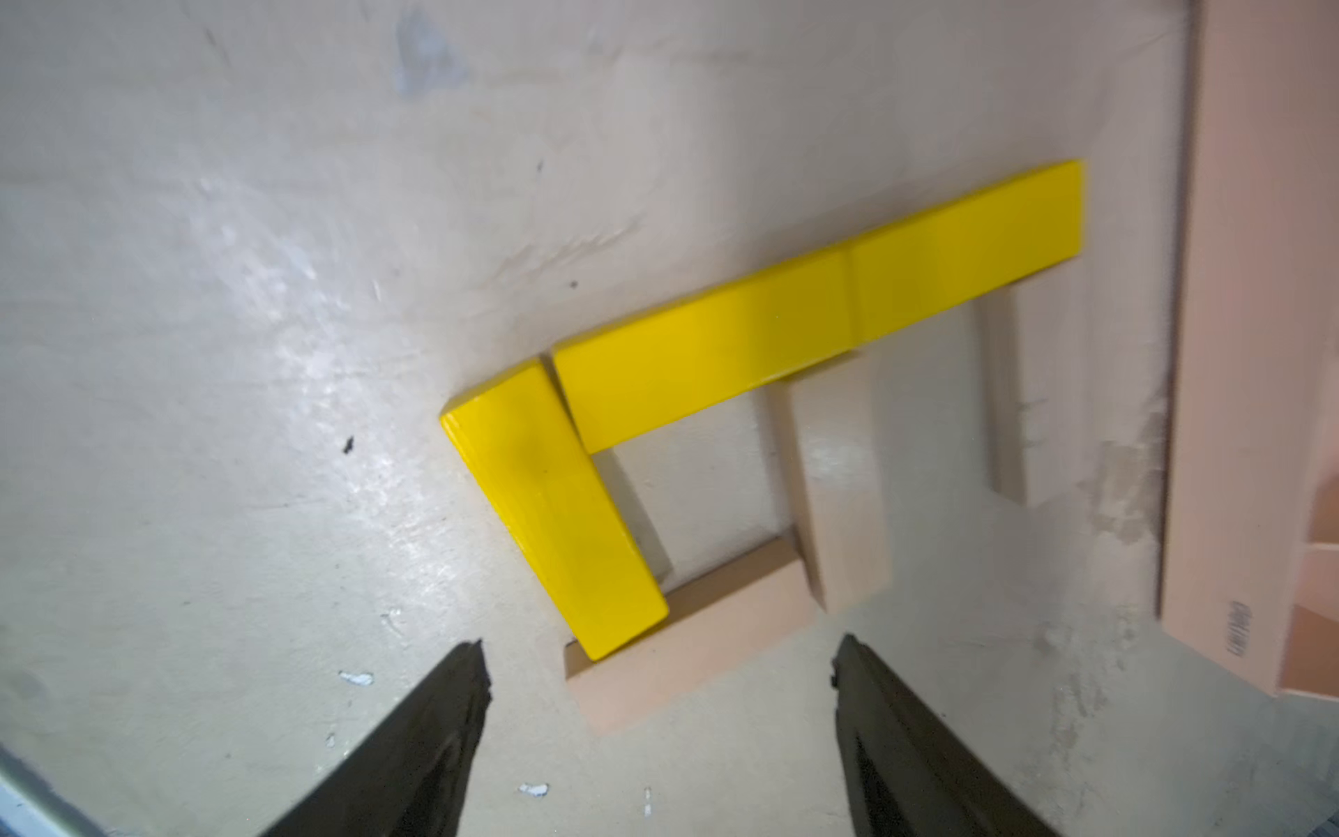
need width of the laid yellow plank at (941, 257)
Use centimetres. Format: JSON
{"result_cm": 3.1}
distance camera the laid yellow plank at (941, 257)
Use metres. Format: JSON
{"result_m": 0.150}
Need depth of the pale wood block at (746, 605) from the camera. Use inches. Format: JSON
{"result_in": 6.6}
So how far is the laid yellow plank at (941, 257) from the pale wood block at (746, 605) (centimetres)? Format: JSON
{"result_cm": 12.6}
